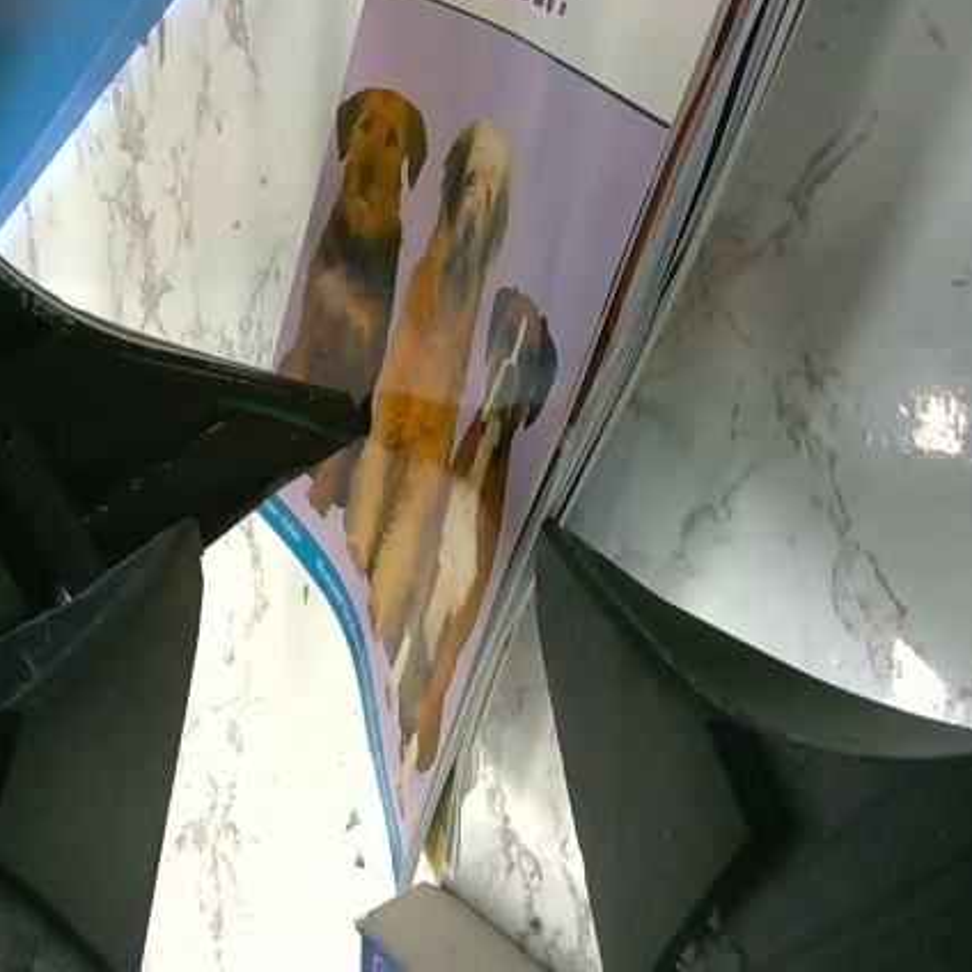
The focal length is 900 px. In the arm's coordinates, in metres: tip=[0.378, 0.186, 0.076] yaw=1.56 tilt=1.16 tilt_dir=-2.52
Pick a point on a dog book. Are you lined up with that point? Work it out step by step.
Dog book: at (569, 30)
Spot straight below the gripper: (475, 534)
Offset right in the picture: about 0.027 m
Offset up in the picture: about 0.081 m
Picture right, in the arm's axes = (cos(yaw), sin(yaw)) = (cos(1.56), sin(1.56)) = (0.011, 1.000)
Picture up, in the arm's axes = (-sin(yaw), cos(yaw)) = (-1.000, 0.011)
Move = offset right * picture right + offset up * picture up = 0.027 * (0.011, 1.000) + 0.081 * (-1.000, 0.011) = (-0.081, 0.028) m
New position = tip + move = (0.378, 0.186) + (-0.081, 0.028) = (0.297, 0.214) m
Length of the move = sqrt((-0.081)^2 + 0.028^2) = 0.086 m
Lined up (within 0.02 m)? 0.086 >= 0.02, so no
